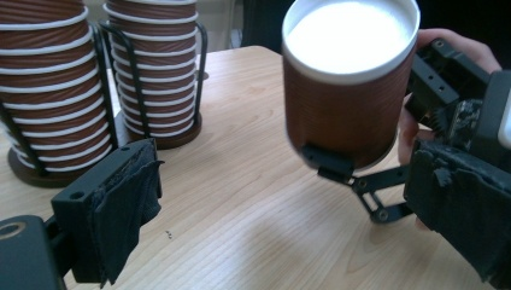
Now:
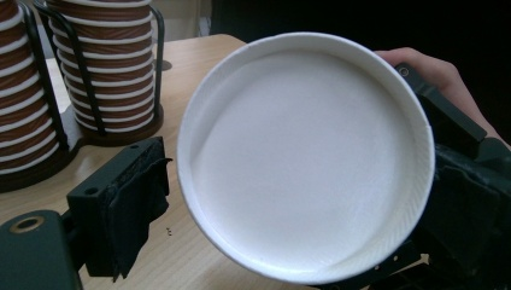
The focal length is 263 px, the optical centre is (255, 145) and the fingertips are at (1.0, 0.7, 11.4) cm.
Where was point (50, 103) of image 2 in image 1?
[107, 109]
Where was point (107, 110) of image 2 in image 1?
[154, 116]
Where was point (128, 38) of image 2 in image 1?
[176, 50]
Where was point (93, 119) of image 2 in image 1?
[141, 124]
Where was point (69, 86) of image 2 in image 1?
[121, 94]
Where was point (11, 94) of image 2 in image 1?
[79, 101]
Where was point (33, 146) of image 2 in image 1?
[91, 147]
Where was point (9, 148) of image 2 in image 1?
[73, 147]
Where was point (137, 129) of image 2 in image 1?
[179, 134]
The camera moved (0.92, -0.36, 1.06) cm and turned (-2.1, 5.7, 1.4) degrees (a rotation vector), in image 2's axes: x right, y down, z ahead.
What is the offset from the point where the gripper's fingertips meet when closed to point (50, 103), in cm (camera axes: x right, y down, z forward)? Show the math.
In image 1: (107, 109)
Lens distortion: small, but the shift is too small to rely on once the turn is undone
Depth: about 22.3 cm
Right of the camera: about -17.7 cm
Down from the camera: about -3.6 cm
From the fingertips = (right, down, depth) - fingertips = (-17.7, -3.6, 22.3) - (1.0, 0.7, 11.4) = (-18.7, -4.3, 10.9) cm
Between the fingers? no
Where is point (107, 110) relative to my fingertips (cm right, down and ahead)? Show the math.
In image 1: (154, 116)
Lens distortion: small
With the camera's turn undone = (154, 116) rotated by (2.1, -5.7, -1.4) degrees = (121, 108)
Disparity in x = 121 - 107 = 14 px
Pixels from centre = 121 - 255 = -134 px
Depth = (focal length * move right - pixels from centre * move ahead) / disparity = (263 * 0.92 - (-134) * 1.06) / 14 = (241.96 - (-142.04)) / 14 = 384 / 14 = 27.4 cm
Right of the camera: about -15.6 cm
Down from the camera: about -3.6 cm
From the fingertips = (right, down, depth) - fingertips = (-15.6, -3.6, 27.4) - (1.0, 0.7, 11.4) = (-16.6, -4.3, 16.0) cm
Between the fingers? no
